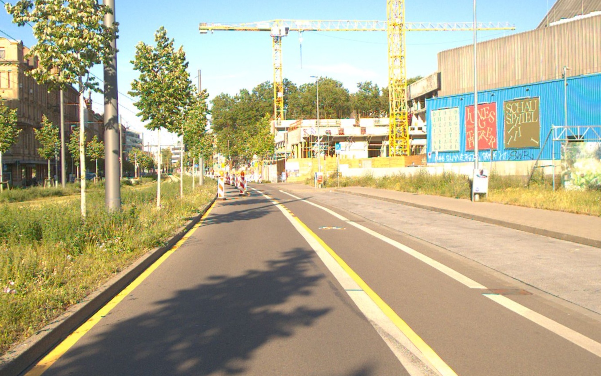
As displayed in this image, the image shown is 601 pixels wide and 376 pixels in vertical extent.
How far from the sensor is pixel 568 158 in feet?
95.5

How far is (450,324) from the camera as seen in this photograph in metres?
7.45

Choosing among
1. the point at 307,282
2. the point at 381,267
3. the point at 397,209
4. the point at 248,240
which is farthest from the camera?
the point at 397,209

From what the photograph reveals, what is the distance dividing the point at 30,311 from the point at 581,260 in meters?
9.10

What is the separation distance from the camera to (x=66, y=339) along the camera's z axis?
257 inches

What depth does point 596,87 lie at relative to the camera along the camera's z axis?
59858 mm

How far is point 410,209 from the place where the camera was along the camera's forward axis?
27435mm

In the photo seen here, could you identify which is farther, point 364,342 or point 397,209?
point 397,209

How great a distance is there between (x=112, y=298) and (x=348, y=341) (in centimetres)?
341

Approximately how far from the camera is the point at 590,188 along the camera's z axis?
2460 centimetres

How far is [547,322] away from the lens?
25.0ft

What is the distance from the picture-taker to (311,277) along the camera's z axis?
1063 cm

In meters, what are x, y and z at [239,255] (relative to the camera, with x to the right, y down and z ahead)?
(-1.14, 1.19, 13.31)

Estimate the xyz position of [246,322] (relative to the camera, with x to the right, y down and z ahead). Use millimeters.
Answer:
(-564, 1327, 7448)

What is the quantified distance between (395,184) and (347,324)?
3801 centimetres

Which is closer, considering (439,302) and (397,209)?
(439,302)

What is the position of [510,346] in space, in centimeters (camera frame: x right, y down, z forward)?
(190, 137, 661)

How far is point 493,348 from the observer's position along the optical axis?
655 centimetres

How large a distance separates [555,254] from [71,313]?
9.18 meters

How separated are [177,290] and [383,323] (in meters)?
3.15

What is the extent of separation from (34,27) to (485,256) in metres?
9.21

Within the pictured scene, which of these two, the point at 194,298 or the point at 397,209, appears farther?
the point at 397,209

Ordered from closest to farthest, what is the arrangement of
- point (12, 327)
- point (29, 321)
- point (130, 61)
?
point (12, 327) < point (29, 321) < point (130, 61)
